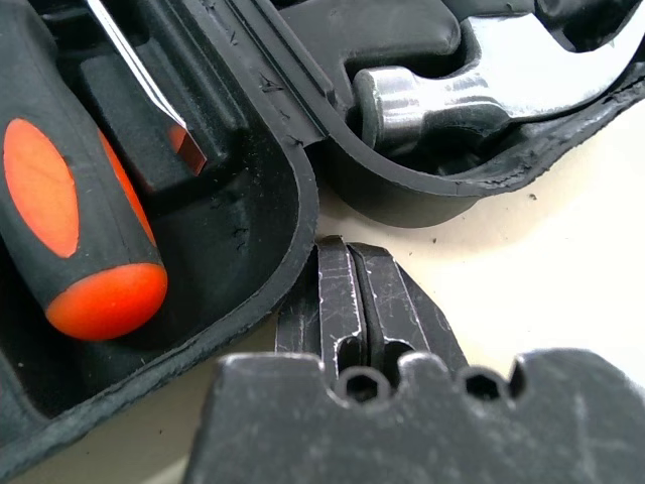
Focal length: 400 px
the point at (453, 80) depth from viewpoint ... 10.4 cm.
measured distance the hammer at (484, 81) to the point at (545, 231) ... 4.6 cm.
depth at the hammer at (484, 81) ... 10.5 cm.
the point at (553, 216)–the point at (361, 15) distance ... 7.9 cm.
true distance the point at (453, 80) to the point at (90, 100) ... 9.2 cm.
